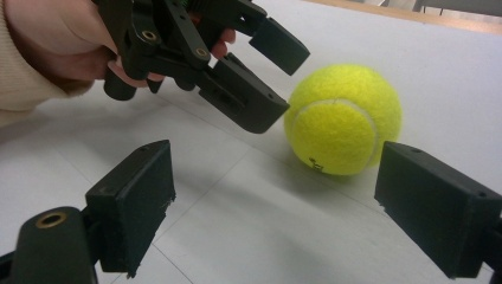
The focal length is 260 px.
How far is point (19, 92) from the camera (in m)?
0.18
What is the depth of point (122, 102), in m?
0.24
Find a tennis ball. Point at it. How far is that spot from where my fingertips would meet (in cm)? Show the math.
Where the fingertips would meet: at (270, 156), depth ≈ 11.2 cm
Tennis ball: at (342, 115), depth ≈ 12.9 cm
Ahead = object depth - fingertip depth = 12.9 - 11.2 = 1.7 cm
Right of the fingertips ≈ 3.7 cm
Down from the fingertips ≈ -2.0 cm
Straight-line distance = √(ahead² + right² + down²) = √(1.7² + 3.7² + (-2.0)²) = 4.5 cm
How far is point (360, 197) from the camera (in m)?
0.16
